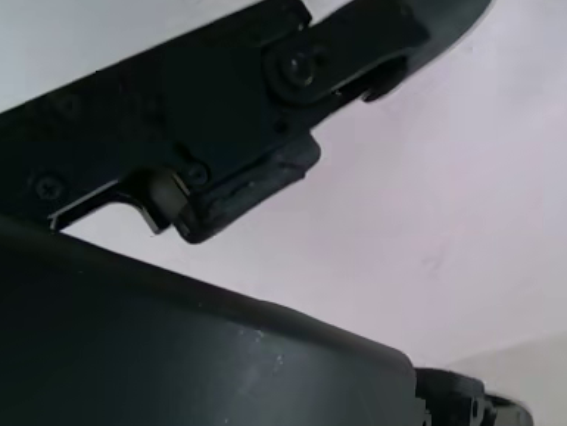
- the spot at pixel x=105, y=16 z distance from camera: 27.5 centimetres.
- lens-to-spot at pixel x=458, y=218 distance: 44.1 centimetres.
- lens-to-spot at pixel x=505, y=211 distance: 44.9 centimetres.
- the spot at pixel x=544, y=235 distance to camera: 48.7 centimetres.
- camera range to the spot at pixel x=302, y=263: 43.7 centimetres.
- depth to the spot at pixel x=418, y=251: 45.9 centimetres.
